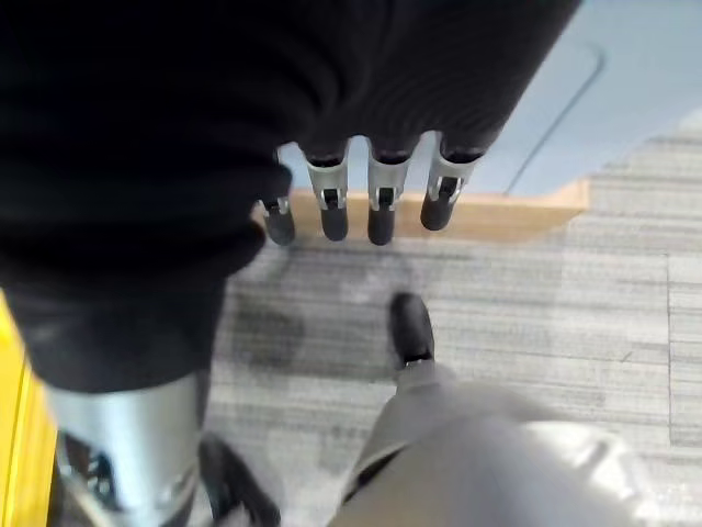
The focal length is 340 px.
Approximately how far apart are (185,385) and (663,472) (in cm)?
81.8

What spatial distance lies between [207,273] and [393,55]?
0.05m

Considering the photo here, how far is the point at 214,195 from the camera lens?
58 millimetres

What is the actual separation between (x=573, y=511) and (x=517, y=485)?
0.076ft

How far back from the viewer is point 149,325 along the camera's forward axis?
0.204 ft

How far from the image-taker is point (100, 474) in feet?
0.27

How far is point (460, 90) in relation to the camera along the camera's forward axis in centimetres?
7.4

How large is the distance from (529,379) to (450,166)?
0.60 metres

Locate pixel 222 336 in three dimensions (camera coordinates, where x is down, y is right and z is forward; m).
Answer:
(0.109, -0.217, 0.668)

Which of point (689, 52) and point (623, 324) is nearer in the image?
point (689, 52)

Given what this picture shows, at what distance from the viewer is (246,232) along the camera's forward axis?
6.7cm

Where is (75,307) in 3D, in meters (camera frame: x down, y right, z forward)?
(0.004, -0.041, 0.055)

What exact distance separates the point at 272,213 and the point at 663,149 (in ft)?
2.81

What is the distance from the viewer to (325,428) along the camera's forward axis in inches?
24.77

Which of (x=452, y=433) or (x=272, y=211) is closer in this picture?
(x=272, y=211)

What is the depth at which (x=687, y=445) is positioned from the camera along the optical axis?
573 mm

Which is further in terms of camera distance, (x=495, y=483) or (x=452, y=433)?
(x=452, y=433)

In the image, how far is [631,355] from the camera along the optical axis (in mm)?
605

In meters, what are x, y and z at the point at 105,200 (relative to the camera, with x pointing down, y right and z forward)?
(-0.011, -0.032, 0.049)

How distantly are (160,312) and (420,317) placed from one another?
581 mm

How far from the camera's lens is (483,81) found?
2.84 inches

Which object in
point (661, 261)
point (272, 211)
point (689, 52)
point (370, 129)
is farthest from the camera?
point (661, 261)

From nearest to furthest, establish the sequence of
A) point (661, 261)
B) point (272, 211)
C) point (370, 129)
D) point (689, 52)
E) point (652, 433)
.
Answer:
point (370, 129), point (272, 211), point (689, 52), point (652, 433), point (661, 261)
